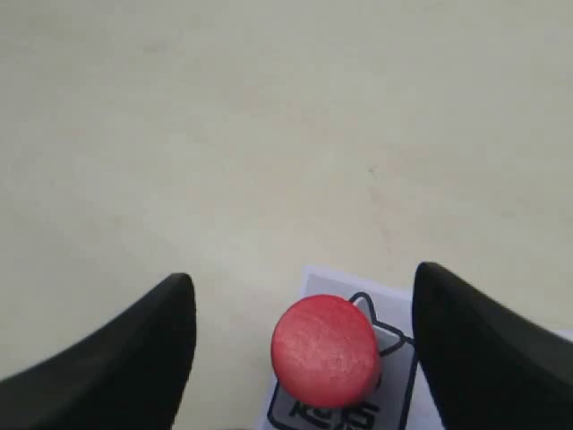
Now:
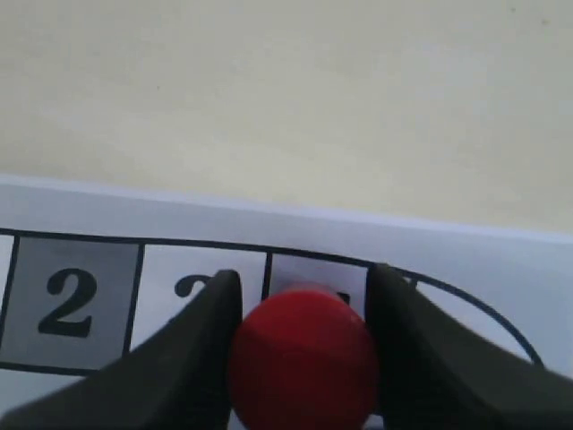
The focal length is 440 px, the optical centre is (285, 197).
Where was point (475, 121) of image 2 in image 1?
out of view
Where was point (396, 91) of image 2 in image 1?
out of view
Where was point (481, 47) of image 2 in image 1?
out of view
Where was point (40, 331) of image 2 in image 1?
out of view
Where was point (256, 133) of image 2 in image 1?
out of view
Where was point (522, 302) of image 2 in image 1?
out of view
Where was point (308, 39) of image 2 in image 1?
out of view
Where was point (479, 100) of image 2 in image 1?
out of view
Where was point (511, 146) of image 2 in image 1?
out of view
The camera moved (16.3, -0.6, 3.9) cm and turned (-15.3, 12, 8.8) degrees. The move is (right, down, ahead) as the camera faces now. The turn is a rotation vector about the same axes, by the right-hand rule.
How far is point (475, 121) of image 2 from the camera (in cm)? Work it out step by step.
Match in image 1: out of view, so can't triangulate
Depth by eye ≈ 15.9 cm
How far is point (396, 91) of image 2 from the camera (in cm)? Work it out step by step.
Match in image 1: out of view, so can't triangulate
Depth by eye ≈ 16.2 cm
